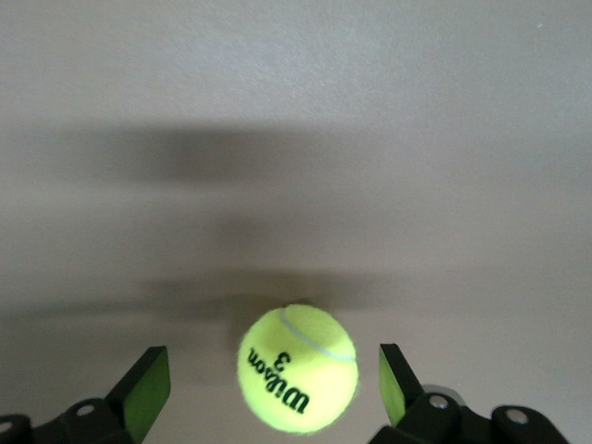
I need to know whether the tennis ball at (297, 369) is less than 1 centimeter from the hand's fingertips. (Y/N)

N

